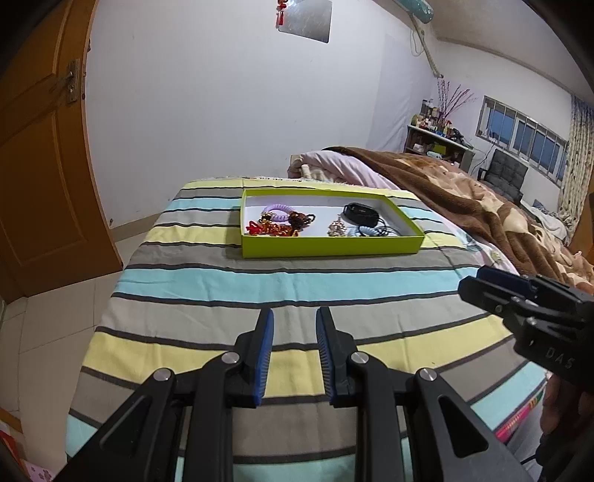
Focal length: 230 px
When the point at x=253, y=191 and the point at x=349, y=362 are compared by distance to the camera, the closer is the point at x=349, y=362.
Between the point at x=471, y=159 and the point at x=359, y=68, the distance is 162 cm.
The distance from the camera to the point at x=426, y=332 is 22 cm.
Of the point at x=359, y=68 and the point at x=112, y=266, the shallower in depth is the point at x=112, y=266.
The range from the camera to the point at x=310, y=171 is 79 cm.
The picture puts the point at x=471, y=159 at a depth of 181 cm.
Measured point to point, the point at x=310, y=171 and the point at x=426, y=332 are 70 cm apart.
